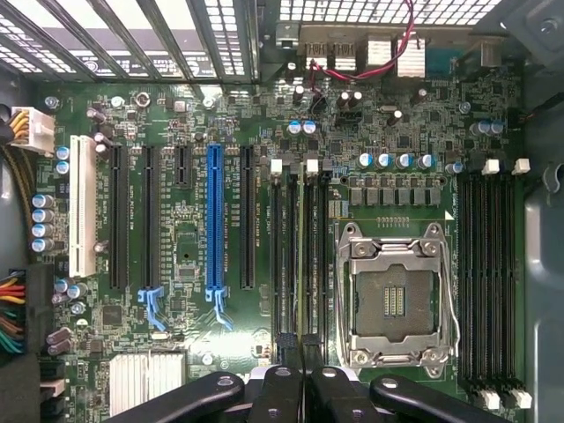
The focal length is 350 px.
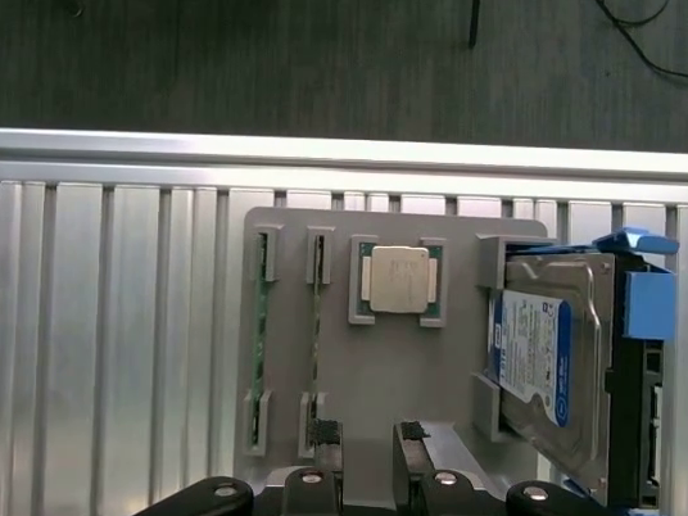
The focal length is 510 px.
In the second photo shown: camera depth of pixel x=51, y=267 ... 34.6 cm
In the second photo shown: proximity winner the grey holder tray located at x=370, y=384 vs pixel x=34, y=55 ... the grey holder tray located at x=370, y=384
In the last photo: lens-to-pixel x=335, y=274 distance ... 34.2 cm
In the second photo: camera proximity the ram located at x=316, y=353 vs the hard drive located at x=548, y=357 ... the hard drive
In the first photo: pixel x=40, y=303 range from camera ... 20.6 cm
